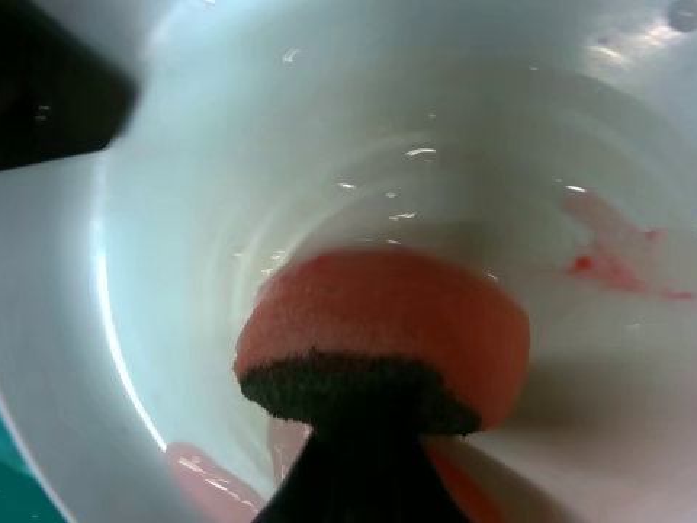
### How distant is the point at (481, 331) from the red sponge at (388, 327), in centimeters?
That's roughly 1.7 centimeters.

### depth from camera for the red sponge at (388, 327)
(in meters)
The red sponge at (388, 327) sits about 0.079 meters away.

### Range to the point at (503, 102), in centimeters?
About 7.5 centimeters from the camera.

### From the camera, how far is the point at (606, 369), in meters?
0.084 meters from the camera.

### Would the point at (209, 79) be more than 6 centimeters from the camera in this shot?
yes

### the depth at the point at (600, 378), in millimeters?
It's 85 millimeters away.

